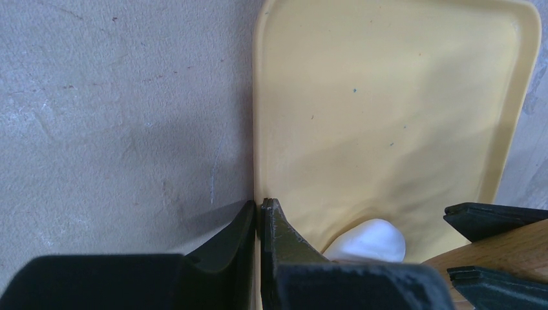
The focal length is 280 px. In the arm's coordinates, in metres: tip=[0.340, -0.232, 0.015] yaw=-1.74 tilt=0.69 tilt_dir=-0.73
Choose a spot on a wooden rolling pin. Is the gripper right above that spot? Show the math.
Wooden rolling pin: at (512, 252)
Where the gripper would land: (260, 199)
Gap right in the image ≈ 0.084 m
Gap up in the image ≈ -0.006 m
Image right, in the arm's axes = (cos(yaw), sin(yaw)) = (cos(-1.74), sin(-1.74)) = (-0.168, -0.986)
Image up, in the arm's axes = (-sin(yaw), cos(yaw)) = (0.986, -0.168)
Move = gap right × image right + gap up × image up = 0.084 × (-0.168, -0.986) + (-0.006) × (0.986, -0.168) = (-0.020, -0.082) m
Target = tip + move = (0.340, -0.232) + (-0.020, -0.082) = (0.320, -0.314) m
Distance to move = √((-0.020)² + (-0.082)²) = 0.084 m
Lined up (within 0.02 m)? 0.084 ≥ 0.02, so no
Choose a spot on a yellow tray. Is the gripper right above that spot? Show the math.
Yellow tray: at (391, 77)
Where the gripper would land: (260, 199)
Gap right in the image ≈ 0.082 m
Gap up in the image ≈ 0.066 m
Image right, in the arm's axes = (cos(yaw), sin(yaw)) = (cos(-1.74), sin(-1.74)) = (-0.168, -0.986)
Image up, in the arm's axes = (-sin(yaw), cos(yaw)) = (0.986, -0.168)
Move = gap right × image right + gap up × image up = 0.082 × (-0.168, -0.986) + 0.066 × (0.986, -0.168) = (0.051, -0.092) m
Target = tip + move = (0.340, -0.232) + (0.051, -0.092) = (0.391, -0.324) m
Distance to move = √(0.051² + (-0.092)²) = 0.105 m
Lined up (within 0.02 m)? 0.105 ≥ 0.02, so no
